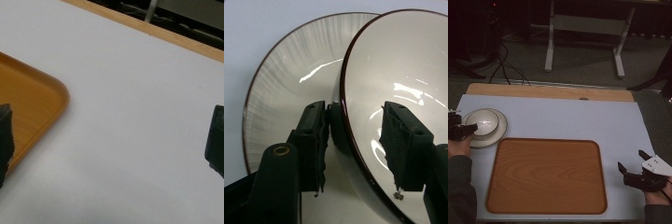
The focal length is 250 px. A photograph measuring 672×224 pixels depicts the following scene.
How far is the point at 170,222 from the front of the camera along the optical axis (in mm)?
194

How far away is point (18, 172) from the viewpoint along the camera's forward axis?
189 mm

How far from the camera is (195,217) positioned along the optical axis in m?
0.203

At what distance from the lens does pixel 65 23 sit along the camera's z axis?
0.388 metres

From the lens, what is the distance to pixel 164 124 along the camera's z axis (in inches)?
10.73

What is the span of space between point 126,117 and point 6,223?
6.03 inches

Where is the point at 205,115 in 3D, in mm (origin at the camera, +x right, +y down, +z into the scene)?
(108, 4, 300)

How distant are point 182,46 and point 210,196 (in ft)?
1.020

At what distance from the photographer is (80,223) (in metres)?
0.175

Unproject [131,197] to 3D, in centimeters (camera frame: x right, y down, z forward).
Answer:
(1.5, 6.8, 20.0)

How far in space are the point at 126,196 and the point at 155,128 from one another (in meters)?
0.089

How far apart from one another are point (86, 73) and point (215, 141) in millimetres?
229

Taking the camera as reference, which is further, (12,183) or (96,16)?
(96,16)

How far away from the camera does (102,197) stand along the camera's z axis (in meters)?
0.193

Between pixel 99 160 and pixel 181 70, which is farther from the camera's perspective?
pixel 181 70

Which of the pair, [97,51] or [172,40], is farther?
[172,40]

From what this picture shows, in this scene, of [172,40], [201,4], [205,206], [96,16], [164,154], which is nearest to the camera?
[205,206]

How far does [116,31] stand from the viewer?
40.5 cm

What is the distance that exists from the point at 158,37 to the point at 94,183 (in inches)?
13.64

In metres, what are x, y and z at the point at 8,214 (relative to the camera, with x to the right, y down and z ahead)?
(-0.072, 0.072, 0.165)

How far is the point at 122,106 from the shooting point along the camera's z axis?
0.277 meters

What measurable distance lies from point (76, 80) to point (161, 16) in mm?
1918

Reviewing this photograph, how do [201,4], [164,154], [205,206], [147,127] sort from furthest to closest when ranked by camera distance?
[201,4] > [147,127] > [164,154] > [205,206]
